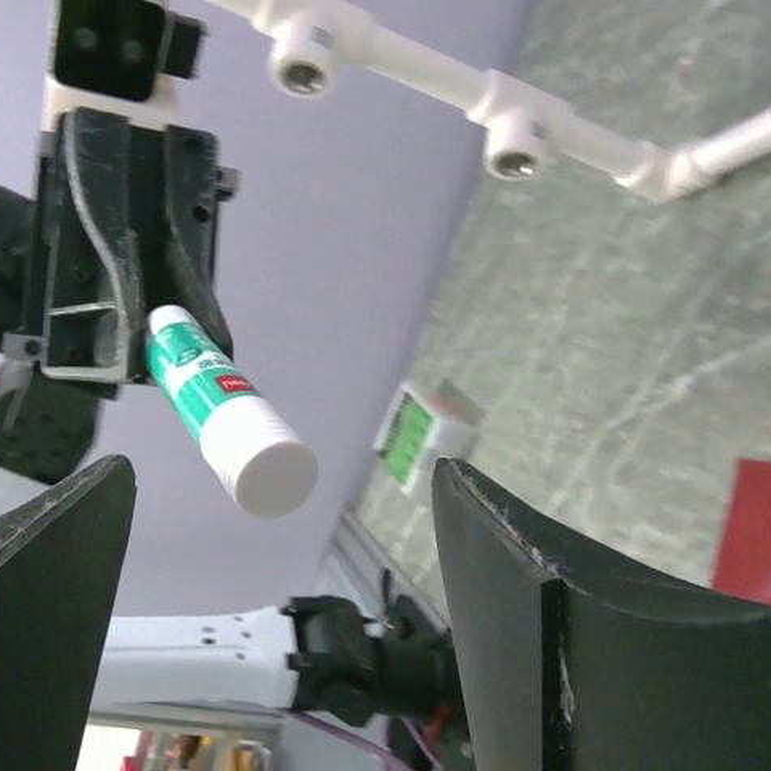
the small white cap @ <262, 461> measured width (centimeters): 1.9
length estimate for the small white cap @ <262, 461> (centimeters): 2.8
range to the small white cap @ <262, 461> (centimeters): 14.4
